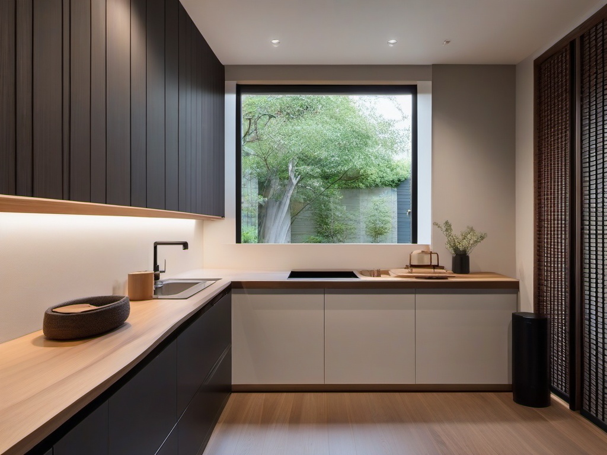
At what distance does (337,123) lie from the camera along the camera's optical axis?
11.4ft

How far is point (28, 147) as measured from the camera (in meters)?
1.05

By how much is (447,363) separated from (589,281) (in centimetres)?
109

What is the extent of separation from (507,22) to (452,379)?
2.56 meters

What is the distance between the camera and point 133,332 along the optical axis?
1.37 metres

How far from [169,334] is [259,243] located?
1.98m

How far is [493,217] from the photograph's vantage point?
3215mm

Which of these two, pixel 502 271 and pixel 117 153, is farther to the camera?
pixel 502 271

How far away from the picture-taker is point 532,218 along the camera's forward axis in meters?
2.93

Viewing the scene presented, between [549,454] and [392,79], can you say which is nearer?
[549,454]

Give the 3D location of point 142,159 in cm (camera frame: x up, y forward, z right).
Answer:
(32, 176, -77)

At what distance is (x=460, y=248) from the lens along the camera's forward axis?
3064mm

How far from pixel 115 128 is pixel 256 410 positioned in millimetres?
1979

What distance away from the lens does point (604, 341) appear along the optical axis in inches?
86.5

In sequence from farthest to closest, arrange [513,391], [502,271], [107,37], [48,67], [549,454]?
1. [502,271]
2. [513,391]
3. [549,454]
4. [107,37]
5. [48,67]

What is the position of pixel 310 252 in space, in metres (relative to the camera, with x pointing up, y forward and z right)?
(-0.22, 3.30, 0.07)

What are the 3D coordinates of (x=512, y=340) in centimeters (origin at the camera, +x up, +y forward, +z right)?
(-82, 268, 152)

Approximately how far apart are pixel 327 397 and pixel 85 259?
1.88m

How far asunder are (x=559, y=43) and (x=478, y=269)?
180 centimetres

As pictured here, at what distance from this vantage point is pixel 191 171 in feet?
7.98

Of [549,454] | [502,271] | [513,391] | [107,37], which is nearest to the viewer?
[107,37]

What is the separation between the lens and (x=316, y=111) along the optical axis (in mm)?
3471
